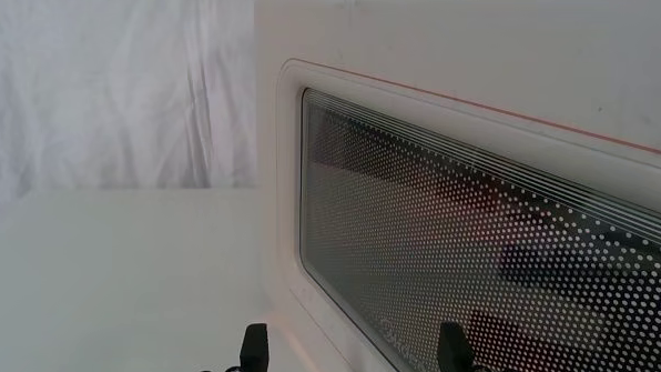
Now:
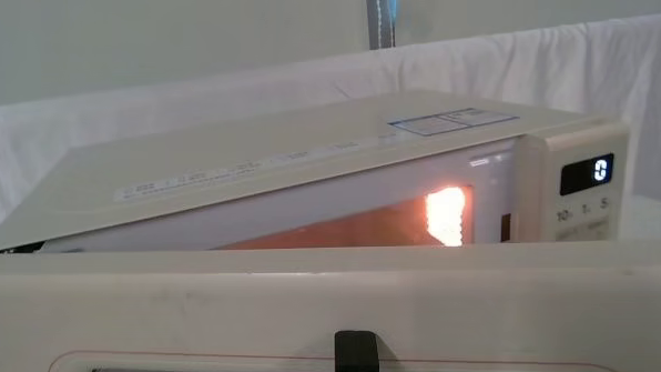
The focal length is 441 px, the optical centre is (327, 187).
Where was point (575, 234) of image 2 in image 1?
out of view
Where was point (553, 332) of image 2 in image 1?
out of view
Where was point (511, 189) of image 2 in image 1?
out of view
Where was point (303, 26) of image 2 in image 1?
out of view
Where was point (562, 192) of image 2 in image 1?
out of view
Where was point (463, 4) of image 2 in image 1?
out of view
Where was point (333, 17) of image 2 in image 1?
out of view
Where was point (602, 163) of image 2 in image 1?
out of view
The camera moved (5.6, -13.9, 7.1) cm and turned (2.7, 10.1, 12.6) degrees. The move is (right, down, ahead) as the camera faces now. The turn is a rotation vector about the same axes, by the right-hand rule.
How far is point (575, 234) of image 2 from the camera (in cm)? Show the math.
Same point in image 1: out of view, so can't triangulate
Depth ≈ 33.3 cm
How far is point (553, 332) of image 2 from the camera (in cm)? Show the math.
Same point in image 1: out of view, so can't triangulate
Depth ≈ 16.9 cm
